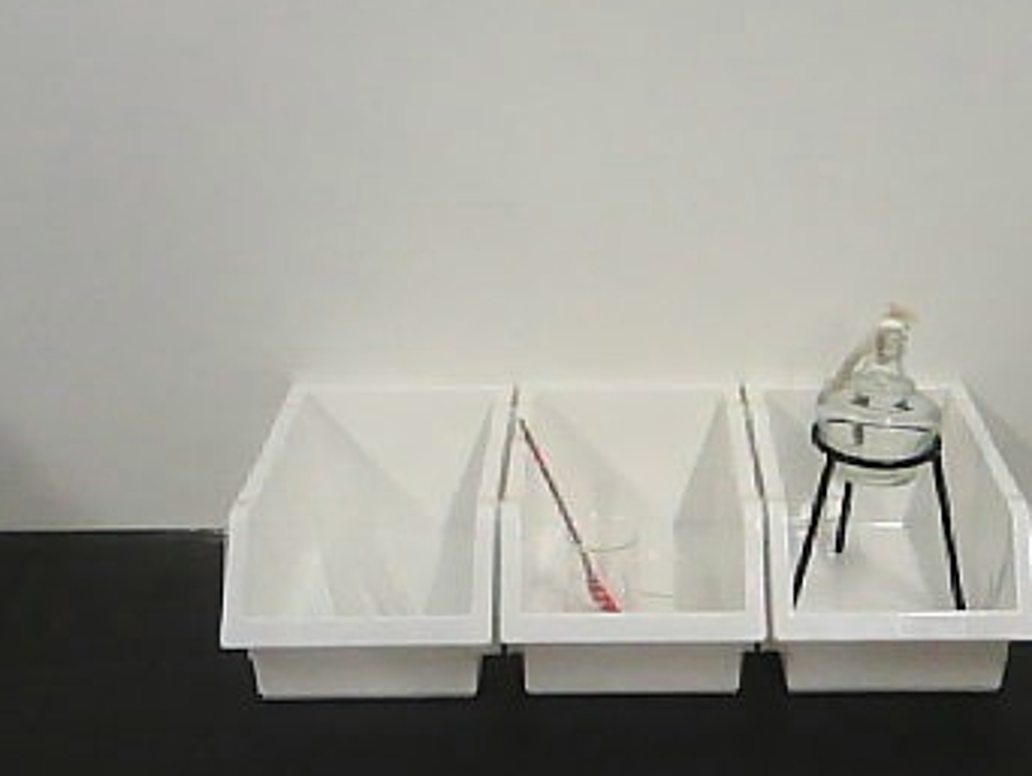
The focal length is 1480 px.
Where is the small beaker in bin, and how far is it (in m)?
(574, 590), 0.983 m
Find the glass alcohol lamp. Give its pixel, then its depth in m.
(876, 424), 0.936 m
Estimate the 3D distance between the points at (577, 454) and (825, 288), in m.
0.21
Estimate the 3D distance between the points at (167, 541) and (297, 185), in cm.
28.7
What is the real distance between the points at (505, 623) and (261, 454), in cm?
29.2
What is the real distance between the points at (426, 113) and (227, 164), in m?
0.14
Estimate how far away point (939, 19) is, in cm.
93.9
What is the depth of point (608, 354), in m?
1.03
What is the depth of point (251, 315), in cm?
100.7
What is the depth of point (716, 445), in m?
1.04
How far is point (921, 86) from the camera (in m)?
0.96
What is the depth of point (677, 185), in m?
0.98
